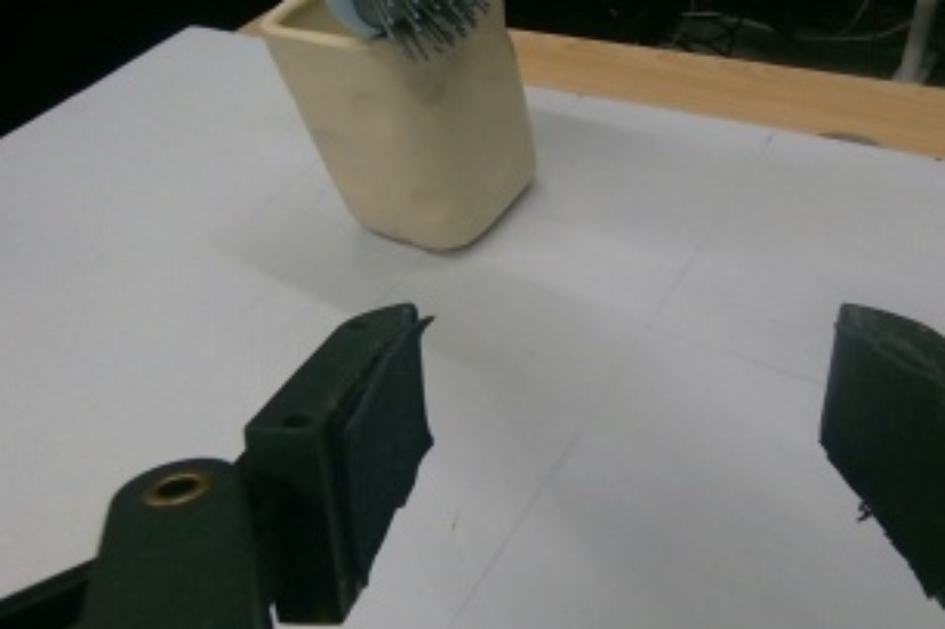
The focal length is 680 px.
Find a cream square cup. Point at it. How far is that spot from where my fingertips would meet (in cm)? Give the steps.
Where the fingertips would meet: at (625, 373), depth ≈ 11.2 cm
Cream square cup: at (410, 119), depth ≈ 26.4 cm
Ahead = object depth - fingertip depth = 26.4 - 11.2 = 15.2 cm
Right of the fingertips ≈ -7.2 cm
Down from the fingertips ≈ -9.1 cm
Distance = √(ahead² + right² + down²) = √(15.2² + (-7.2)² + (-9.1)²) = 19.1 cm
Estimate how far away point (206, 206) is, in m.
0.388
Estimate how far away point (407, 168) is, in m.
0.280
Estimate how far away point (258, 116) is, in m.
0.451
